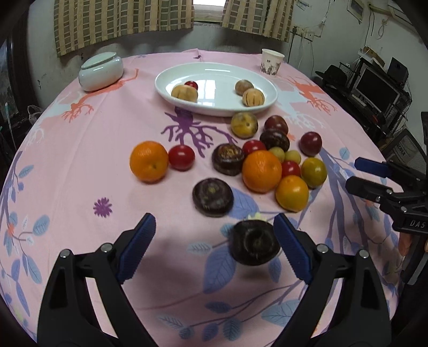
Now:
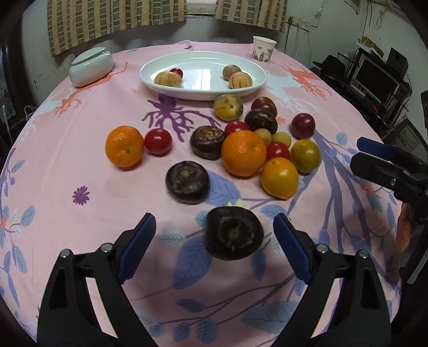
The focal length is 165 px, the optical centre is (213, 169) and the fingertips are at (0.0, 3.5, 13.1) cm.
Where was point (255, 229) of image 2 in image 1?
[274, 239]
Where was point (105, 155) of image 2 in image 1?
[129, 169]
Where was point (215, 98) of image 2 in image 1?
[232, 115]
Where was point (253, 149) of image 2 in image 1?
[272, 169]
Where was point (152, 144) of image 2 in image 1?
[176, 160]
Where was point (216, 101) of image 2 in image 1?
[234, 118]
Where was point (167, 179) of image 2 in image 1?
[195, 194]
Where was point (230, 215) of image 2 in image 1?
[254, 228]
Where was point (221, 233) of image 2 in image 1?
[247, 243]
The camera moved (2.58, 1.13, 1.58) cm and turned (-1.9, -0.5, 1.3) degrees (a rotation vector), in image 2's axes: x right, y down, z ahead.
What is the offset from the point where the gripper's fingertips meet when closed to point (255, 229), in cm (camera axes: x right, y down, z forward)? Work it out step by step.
In image 1: (274, 239)
Lens distortion: too large to triangulate
Depth by eye: about 11.7 cm
Right of the camera: about 3.1 cm
Down from the camera: about 4.6 cm
Offset = (right, down, depth) - fingertips = (3.1, 4.6, 11.7) - (0.0, 3.5, 13.1) = (3.1, 1.1, -1.4) cm
Between the fingers? maybe
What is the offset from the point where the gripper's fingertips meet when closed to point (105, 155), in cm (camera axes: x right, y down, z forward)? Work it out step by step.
In image 1: (129, 169)
Lens distortion: too large to triangulate
Depth by eye: about 17.5 cm
Right of the camera: about -13.7 cm
Down from the camera: about -1.8 cm
Offset = (right, down, depth) - fingertips = (-13.7, -1.8, 17.5) - (0.0, 3.5, 13.1) = (-13.7, -5.3, 4.4) cm
Between the fingers? no
